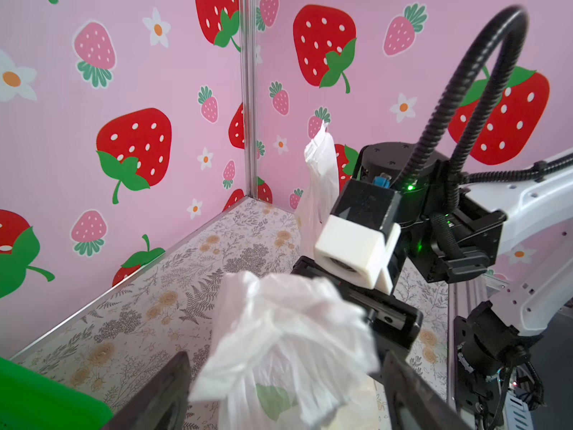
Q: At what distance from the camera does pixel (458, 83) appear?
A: Estimated at 0.118 meters.
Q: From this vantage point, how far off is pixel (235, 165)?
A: Roughly 0.878 meters.
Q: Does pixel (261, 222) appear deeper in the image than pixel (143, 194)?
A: Yep
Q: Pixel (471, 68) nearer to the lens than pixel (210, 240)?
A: Yep
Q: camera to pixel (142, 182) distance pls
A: That's 0.594 meters.
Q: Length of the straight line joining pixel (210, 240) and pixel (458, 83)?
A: Somewhere around 0.700 meters.
